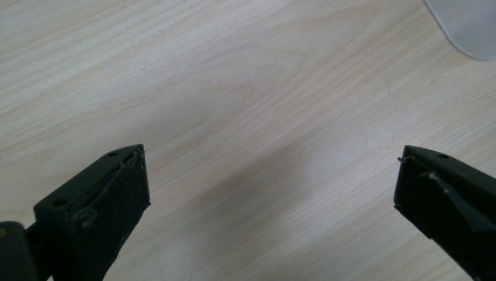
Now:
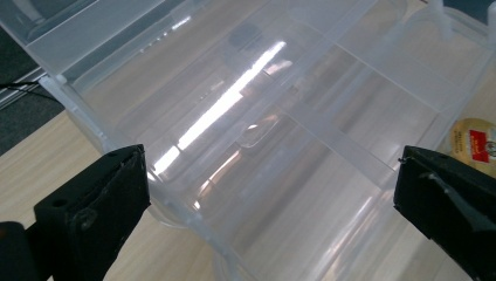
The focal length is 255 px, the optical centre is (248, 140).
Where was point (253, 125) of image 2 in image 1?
out of view
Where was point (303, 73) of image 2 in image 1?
out of view
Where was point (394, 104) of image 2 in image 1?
out of view
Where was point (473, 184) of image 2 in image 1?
on the gripper
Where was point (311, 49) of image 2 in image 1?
out of view
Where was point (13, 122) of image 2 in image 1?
out of view
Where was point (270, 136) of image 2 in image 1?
out of view
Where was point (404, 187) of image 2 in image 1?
on the gripper
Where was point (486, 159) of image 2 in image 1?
out of view
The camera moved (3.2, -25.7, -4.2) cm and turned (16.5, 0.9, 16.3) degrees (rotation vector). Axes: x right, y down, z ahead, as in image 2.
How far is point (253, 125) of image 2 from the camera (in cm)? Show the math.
Same point in image 1: out of view, so can't triangulate
Estimated depth: about 30.8 cm
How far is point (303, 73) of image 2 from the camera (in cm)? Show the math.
Same point in image 1: out of view, so can't triangulate
Estimated depth: about 33.9 cm
